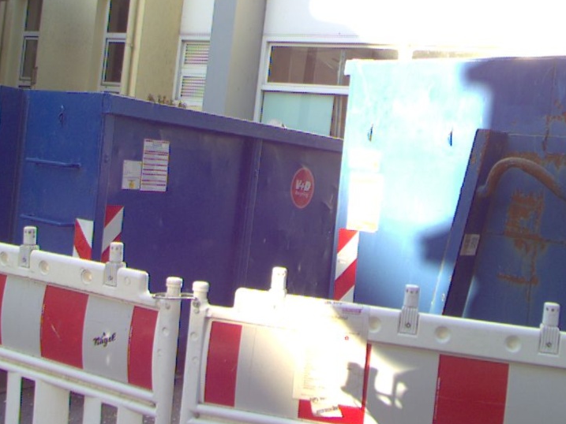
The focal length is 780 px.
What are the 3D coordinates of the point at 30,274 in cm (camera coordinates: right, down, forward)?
(-142, 34, 441)

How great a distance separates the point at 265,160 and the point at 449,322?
208cm

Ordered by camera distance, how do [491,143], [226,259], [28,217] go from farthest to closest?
[226,259] → [28,217] → [491,143]

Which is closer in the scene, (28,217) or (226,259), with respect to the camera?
(28,217)

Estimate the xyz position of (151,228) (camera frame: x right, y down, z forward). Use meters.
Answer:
(-0.77, 0.09, 4.57)

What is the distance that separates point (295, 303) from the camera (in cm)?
584

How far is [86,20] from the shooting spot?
1251cm

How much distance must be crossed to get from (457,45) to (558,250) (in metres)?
7.42

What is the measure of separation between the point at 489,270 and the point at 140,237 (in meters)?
1.98

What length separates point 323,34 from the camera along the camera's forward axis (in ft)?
37.5

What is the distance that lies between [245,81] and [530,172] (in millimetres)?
8796

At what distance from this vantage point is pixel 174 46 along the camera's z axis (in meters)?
12.7

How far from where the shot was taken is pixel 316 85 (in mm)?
13539

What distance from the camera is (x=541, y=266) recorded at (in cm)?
349

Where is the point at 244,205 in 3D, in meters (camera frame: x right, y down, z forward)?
(-0.26, -0.04, 5.20)

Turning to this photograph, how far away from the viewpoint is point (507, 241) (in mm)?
3611

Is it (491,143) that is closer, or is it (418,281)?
(491,143)

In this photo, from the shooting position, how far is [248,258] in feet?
17.3

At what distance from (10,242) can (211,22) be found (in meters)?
8.51

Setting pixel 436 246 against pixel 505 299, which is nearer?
pixel 505 299

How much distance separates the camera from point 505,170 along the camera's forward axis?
3.63m

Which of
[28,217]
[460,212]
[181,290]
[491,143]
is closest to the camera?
[491,143]

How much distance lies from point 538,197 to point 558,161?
186mm
